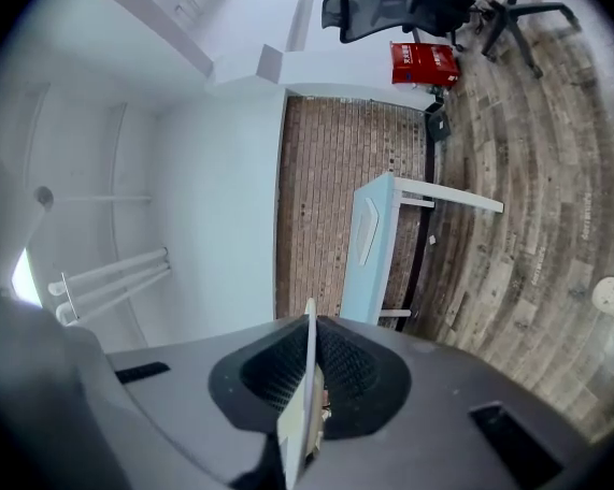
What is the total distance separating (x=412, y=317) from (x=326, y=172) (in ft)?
5.655

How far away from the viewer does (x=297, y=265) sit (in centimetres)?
162.2

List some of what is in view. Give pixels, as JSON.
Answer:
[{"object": "plate", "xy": [308, 384]}]

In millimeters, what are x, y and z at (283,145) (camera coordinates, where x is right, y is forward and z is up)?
(-229, 1387, 937)

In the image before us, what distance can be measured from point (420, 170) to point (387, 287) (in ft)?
3.961

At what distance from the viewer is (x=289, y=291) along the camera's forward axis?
66.95 inches

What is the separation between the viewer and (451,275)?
100.1 cm

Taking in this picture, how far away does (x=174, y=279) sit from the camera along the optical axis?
1.762 m

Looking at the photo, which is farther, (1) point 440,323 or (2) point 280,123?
(2) point 280,123

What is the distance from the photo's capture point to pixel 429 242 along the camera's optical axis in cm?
132.4

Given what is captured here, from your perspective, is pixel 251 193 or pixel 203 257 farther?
pixel 203 257

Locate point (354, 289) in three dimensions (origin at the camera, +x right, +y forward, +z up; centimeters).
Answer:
(32.5, 107.4, -30.9)

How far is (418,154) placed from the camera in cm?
122.5

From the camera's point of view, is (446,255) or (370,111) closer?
(446,255)

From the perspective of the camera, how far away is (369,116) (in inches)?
47.99

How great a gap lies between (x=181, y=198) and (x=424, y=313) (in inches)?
108.84

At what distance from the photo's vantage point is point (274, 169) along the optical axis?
1311mm

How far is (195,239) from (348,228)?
160.6 centimetres
